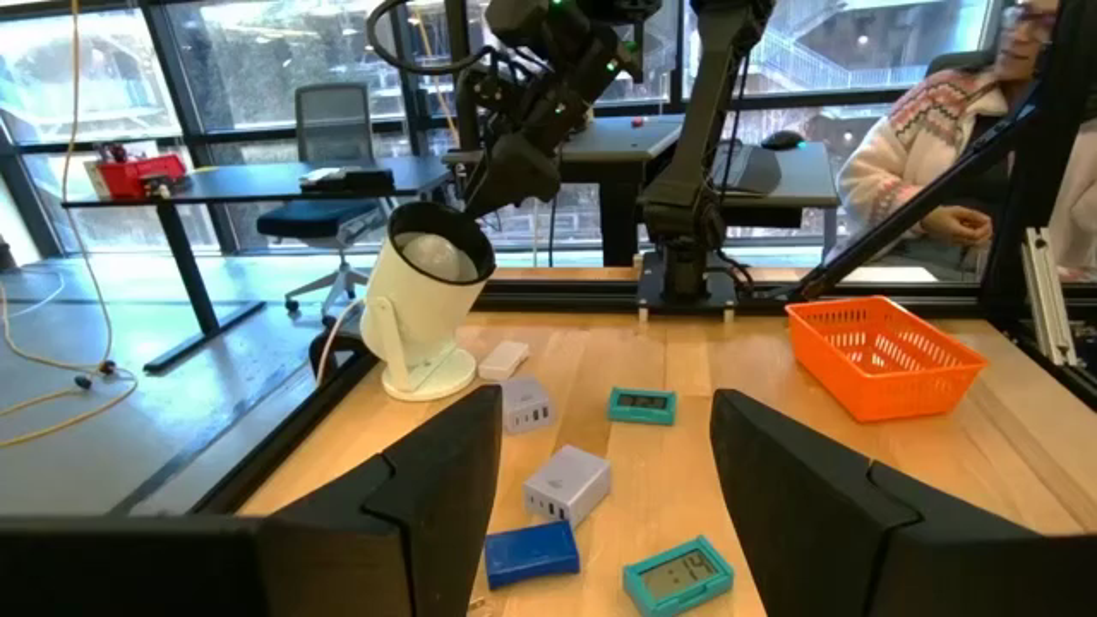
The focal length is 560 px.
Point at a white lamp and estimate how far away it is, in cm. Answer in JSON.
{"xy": [436, 259], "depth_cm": 54.8}
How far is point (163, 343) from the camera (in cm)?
275.8
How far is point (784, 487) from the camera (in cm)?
7.8
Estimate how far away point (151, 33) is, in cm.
329.8
